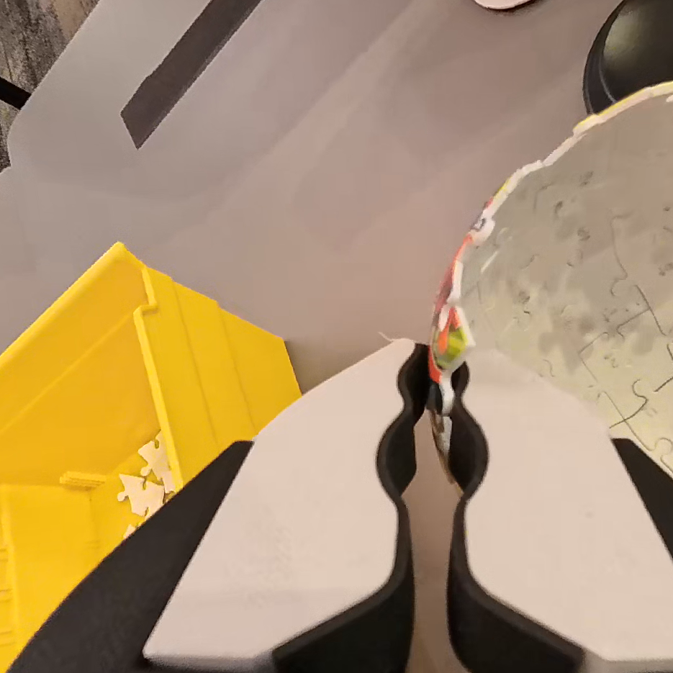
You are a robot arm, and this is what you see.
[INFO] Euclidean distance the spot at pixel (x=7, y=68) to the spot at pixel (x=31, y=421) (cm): 271.3
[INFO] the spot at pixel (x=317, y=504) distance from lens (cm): 8.2
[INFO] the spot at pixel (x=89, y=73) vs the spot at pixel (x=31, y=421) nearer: spot at pixel (x=31, y=421)
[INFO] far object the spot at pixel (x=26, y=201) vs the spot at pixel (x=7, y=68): spot at pixel (x=7, y=68)
